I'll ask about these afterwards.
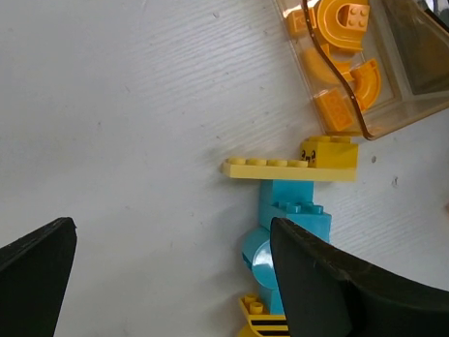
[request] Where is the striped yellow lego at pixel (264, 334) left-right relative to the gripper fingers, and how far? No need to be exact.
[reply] 0.06 metres right.
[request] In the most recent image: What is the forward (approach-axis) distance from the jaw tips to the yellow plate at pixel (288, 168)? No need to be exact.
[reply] 0.10 metres.
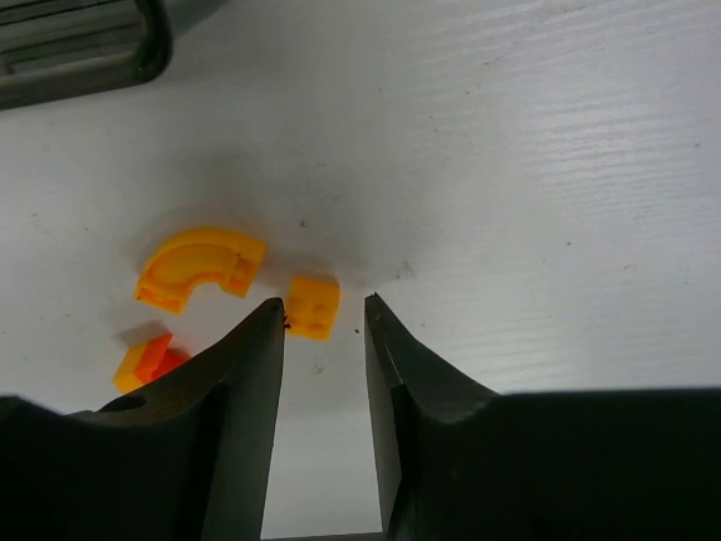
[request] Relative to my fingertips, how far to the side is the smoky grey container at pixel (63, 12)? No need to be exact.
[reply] 0.06 metres left.
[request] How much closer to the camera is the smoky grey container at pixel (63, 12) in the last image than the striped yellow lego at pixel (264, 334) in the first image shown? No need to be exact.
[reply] 0.15 metres.
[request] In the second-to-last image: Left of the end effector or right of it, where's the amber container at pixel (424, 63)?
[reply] Right.
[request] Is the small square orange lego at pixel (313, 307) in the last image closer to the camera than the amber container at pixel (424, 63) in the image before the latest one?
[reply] Yes.
